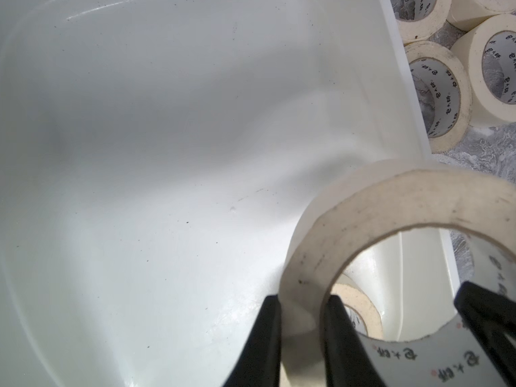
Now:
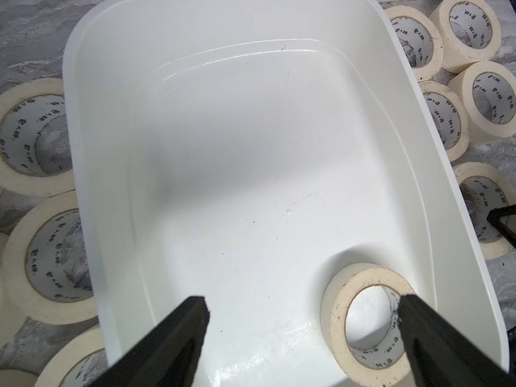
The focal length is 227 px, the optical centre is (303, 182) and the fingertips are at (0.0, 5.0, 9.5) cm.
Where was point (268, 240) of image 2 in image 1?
[205, 244]
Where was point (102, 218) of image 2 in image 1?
out of view
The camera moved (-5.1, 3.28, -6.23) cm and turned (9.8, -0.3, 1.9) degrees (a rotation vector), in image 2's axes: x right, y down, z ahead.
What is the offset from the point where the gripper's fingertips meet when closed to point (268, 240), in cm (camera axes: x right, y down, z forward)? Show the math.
Match in image 1: (205, 244)
Lens distortion: small
Corrected for the turn = (205, 244) rotated by (-9.8, 0.3, -1.9) degrees = (203, 292)
Parallax in x = 203 - 268 = -65 px
Pixels from centre = 203 - 303 = -100 px
Depth = (focal length × move right - pixels from centre × move ahead) / parallax = (227 × (-5.1) - (-100) × (-6.23)) / (-65) = (-1157.7 - 623) / (-65) = -1780.7 / (-65) = 27.4 cm
Right of the camera ≈ -4.2 cm
Down from the camera ≈ 6.6 cm
Offset = (right, down, depth) - fingertips = (-4.2, 6.6, 27.4) - (0.0, 5.0, 9.5) = (-4.2, 1.6, 17.9) cm
Between the fingers? no
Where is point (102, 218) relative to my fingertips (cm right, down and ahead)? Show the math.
Match in image 1: out of view, so can't triangulate
Estimated depth ≈ 17.9 cm
Right of the camera = (x - centre x) × depth / focal length = (102 - 303) × 17.9 / 227 = -15.8 cm
Down from the camera = (y - centre y) × depth / focal length = (218 - 182) × 17.9 / 227 = 2.8 cm
Offset = (right, down, depth) - fingertips = (-15.8, 2.8, 17.9) - (0.0, 5.0, 9.5) = (-15.8, -2.2, 8.4) cm
Between the fingers? no
